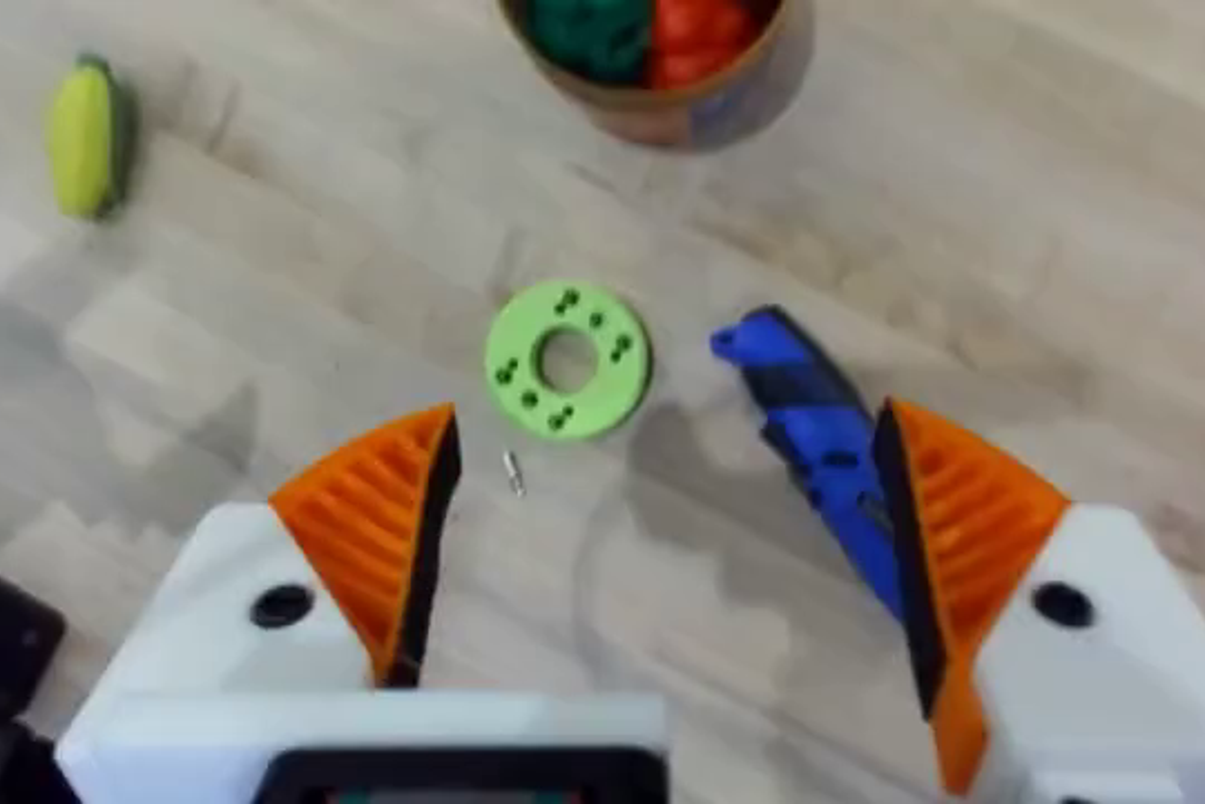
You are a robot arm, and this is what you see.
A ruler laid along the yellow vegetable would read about 89 mm.
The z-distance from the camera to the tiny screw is 463 mm.
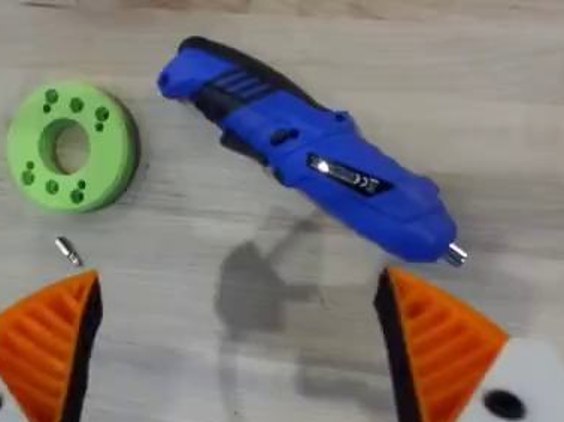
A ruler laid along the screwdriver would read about 197 mm.
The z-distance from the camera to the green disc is 385 mm.
